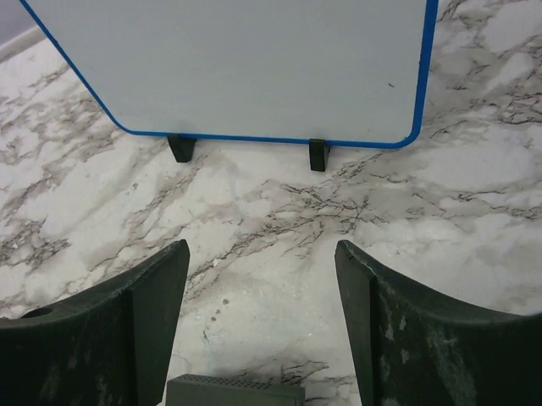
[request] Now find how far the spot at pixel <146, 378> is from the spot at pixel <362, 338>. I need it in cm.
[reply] 6.7 centimeters
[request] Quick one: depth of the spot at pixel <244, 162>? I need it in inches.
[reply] 12.8 inches
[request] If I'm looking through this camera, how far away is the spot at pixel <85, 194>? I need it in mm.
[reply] 385 millimeters
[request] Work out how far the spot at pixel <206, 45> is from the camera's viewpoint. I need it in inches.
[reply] 9.3 inches
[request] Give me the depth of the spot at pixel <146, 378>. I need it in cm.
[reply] 10.1 centimeters
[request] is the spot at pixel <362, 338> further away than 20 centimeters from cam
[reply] no
